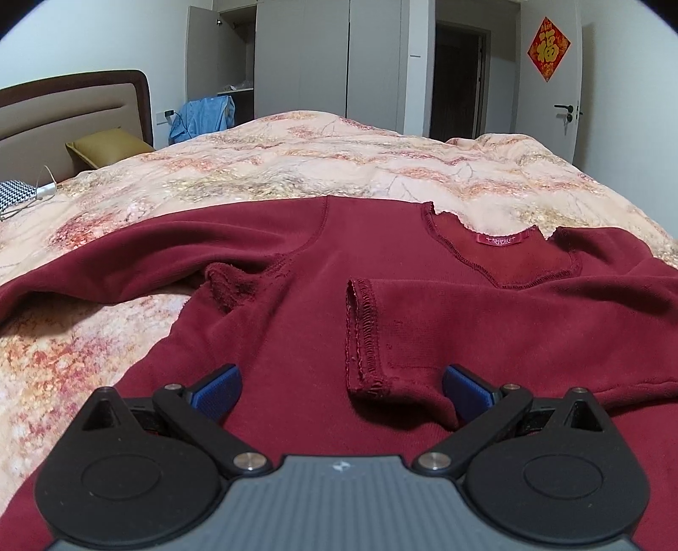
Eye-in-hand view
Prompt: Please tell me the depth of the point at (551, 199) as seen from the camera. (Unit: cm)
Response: 43.3 cm.

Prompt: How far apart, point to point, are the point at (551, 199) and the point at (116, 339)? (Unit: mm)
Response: 597 mm.

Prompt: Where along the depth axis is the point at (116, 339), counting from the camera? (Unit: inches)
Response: 5.7 in.

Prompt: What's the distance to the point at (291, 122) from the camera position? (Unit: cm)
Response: 118.7 cm.

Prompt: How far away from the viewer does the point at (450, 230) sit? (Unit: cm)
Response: 27.5 cm.

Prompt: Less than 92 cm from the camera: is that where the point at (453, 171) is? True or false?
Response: True.

